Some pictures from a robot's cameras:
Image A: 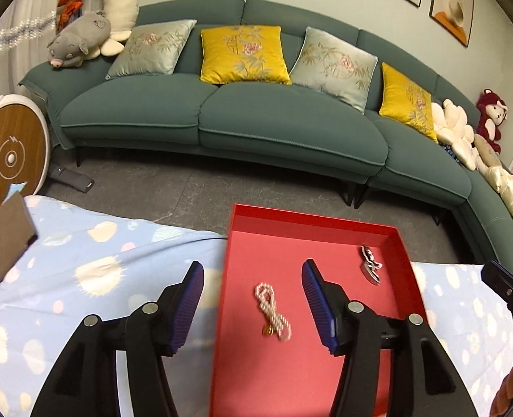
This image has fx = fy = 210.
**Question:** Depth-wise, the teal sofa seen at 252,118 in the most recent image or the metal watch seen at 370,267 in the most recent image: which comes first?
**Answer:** the metal watch

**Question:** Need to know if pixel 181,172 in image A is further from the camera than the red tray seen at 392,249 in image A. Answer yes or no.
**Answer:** yes

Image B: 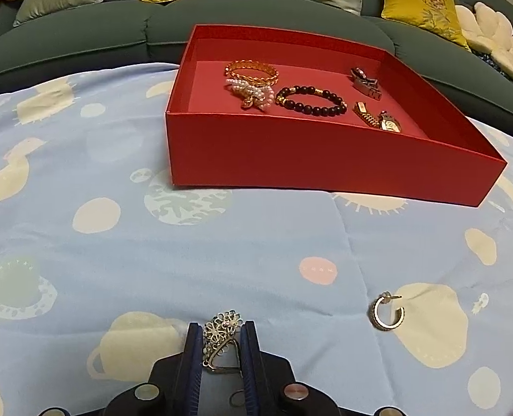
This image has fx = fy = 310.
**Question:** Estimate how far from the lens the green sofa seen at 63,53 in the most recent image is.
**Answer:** approx. 26.3 inches

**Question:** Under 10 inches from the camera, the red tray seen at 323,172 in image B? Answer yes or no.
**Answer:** yes

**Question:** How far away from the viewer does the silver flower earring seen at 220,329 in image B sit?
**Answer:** approx. 4.8 inches

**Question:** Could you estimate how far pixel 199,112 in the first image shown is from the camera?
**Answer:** approx. 25.4 inches

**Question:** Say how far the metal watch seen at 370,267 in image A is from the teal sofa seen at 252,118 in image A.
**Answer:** approx. 22.2 inches

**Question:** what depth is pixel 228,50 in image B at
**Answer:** approx. 13.0 inches

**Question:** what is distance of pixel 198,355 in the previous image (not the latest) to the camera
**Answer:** approx. 6.5 inches

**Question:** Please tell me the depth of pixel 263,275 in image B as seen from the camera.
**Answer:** approx. 5.6 inches

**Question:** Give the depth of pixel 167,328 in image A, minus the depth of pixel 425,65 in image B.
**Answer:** -27.8 inches

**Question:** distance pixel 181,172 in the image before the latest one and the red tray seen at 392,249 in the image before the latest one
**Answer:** approx. 35.3 inches

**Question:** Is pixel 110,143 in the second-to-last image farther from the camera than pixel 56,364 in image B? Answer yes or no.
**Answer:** yes

